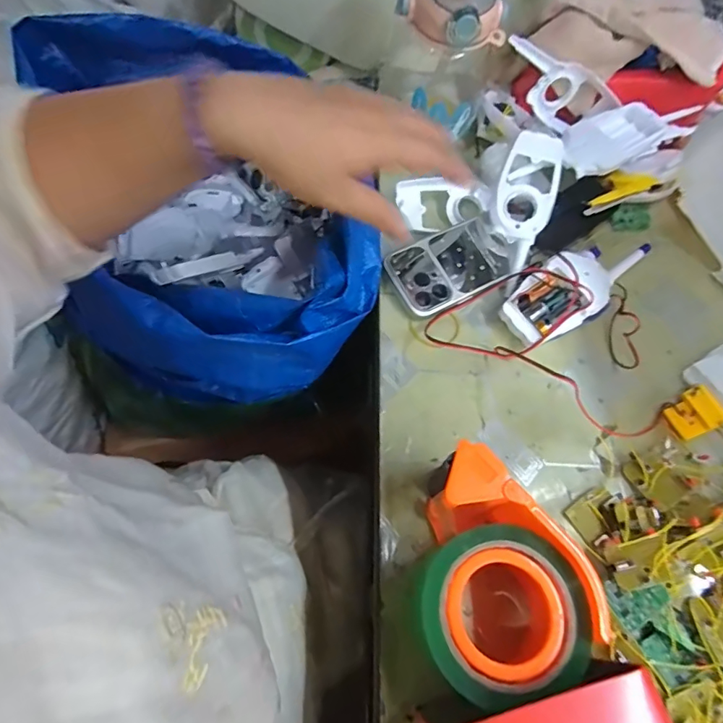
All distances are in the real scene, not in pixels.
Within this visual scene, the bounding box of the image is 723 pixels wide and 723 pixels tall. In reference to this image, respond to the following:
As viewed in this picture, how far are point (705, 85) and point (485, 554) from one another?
51.8 cm

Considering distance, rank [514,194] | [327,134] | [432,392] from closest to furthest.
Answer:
[327,134] → [432,392] → [514,194]

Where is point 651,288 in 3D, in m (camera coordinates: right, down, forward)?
(0.310, -0.077, 0.513)

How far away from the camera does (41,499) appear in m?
0.225

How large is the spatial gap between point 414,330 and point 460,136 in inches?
9.45

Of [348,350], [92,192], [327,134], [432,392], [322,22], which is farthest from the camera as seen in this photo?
[348,350]

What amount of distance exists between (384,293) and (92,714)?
0.370 meters

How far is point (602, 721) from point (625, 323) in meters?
0.332

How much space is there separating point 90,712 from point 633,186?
59.4 centimetres

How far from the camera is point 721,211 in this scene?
0.445 m

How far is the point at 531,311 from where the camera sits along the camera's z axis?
1.462 feet

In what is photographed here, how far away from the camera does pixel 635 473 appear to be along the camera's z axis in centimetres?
39.5

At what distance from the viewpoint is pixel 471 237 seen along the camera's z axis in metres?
0.486

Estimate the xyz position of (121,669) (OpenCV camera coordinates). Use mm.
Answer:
(-107, 137, 215)

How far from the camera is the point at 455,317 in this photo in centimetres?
45.8

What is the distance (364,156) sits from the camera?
272 millimetres

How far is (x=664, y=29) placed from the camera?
18.77 inches

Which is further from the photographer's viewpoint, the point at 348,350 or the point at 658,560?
the point at 348,350

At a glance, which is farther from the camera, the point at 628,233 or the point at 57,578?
the point at 628,233

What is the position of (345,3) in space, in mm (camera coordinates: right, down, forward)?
(-19, -421, 567)

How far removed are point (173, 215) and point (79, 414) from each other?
0.320 meters

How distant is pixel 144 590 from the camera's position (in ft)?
0.805

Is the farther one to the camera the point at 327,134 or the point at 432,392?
the point at 432,392
